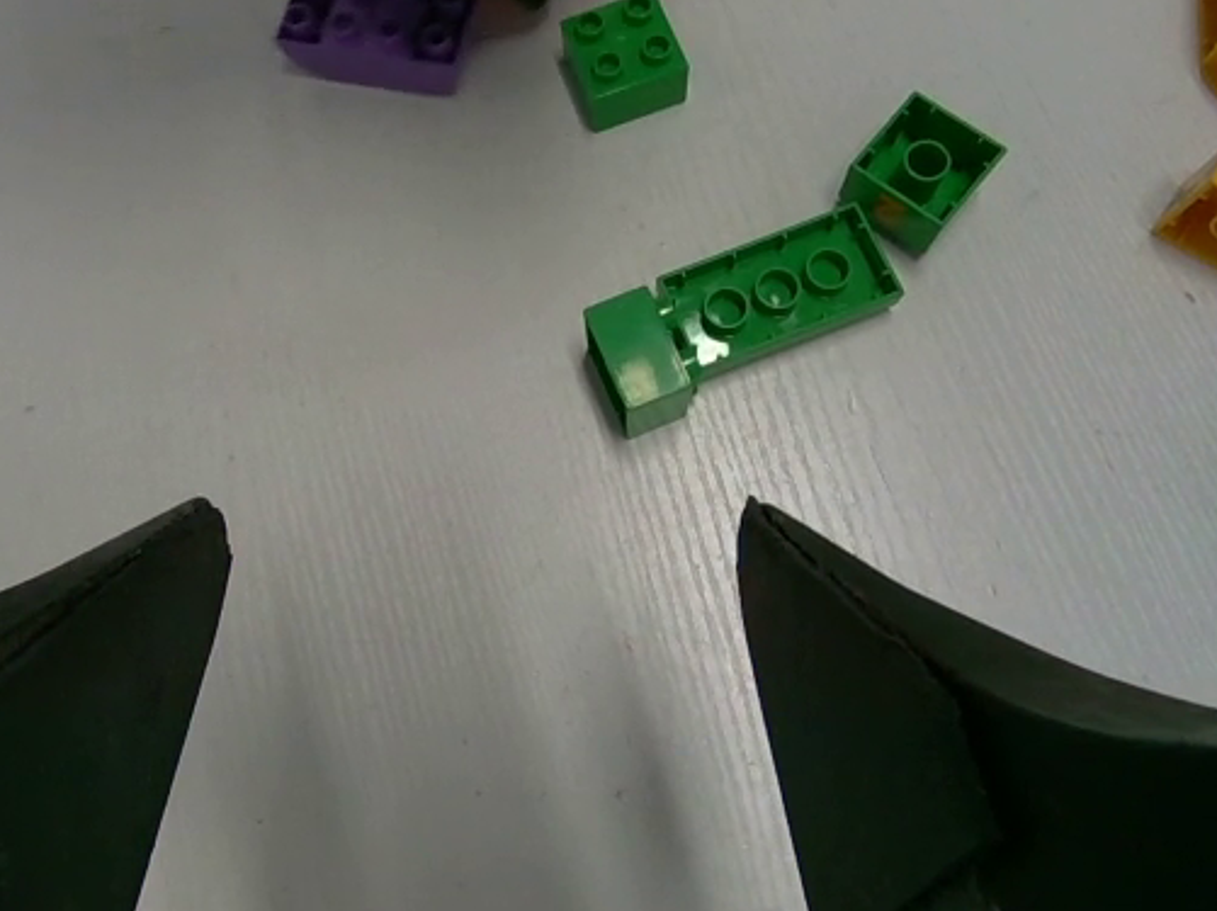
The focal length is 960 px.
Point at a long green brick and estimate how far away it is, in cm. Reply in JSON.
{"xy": [814, 278], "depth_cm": 27.6}
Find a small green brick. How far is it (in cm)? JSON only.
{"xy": [625, 59], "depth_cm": 29.5}
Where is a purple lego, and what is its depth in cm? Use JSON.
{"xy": [360, 27], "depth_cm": 30.8}
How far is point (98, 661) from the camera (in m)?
0.105
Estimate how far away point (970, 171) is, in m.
0.275
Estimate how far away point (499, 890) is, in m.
0.253
